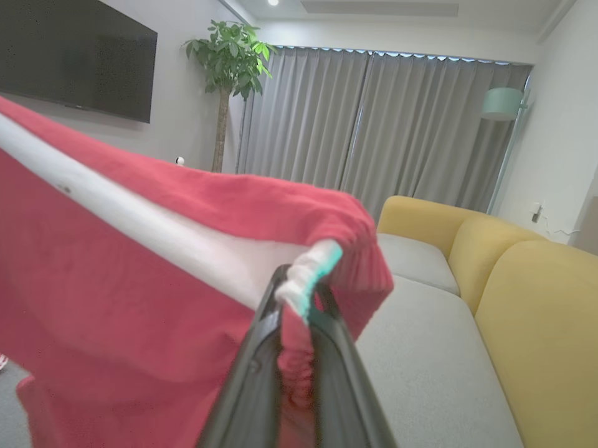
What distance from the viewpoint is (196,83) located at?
124.32 inches

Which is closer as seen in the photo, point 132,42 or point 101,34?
point 101,34

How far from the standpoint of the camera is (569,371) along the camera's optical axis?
55.3 cm

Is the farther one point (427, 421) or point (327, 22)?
point (327, 22)

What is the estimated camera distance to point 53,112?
2.00 meters

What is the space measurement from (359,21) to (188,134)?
2185 mm

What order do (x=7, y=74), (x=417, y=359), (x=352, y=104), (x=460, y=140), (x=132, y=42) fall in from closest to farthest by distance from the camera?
1. (x=417, y=359)
2. (x=7, y=74)
3. (x=132, y=42)
4. (x=460, y=140)
5. (x=352, y=104)

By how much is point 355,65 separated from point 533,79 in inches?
66.76

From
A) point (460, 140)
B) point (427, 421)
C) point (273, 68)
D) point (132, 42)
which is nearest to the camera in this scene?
point (427, 421)

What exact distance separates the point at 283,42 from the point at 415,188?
7.611 ft

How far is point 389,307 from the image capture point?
101.3cm

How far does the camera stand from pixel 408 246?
2137 millimetres

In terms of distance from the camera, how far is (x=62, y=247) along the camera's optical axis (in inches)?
5.91

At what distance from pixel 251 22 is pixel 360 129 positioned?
182.7cm

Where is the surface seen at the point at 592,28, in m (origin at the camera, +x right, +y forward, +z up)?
(1.677, 1.757, 1.125)

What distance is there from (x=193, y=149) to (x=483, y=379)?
326.7 centimetres

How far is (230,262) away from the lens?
114mm

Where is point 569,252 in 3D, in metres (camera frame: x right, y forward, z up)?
(0.827, 0.920, -0.088)

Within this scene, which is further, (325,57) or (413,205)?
(325,57)

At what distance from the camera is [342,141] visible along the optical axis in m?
3.63

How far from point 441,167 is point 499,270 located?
2.36 m

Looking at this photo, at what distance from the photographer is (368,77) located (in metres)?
3.48

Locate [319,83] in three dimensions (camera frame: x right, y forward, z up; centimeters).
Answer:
(23.1, 367.0, 161.9)
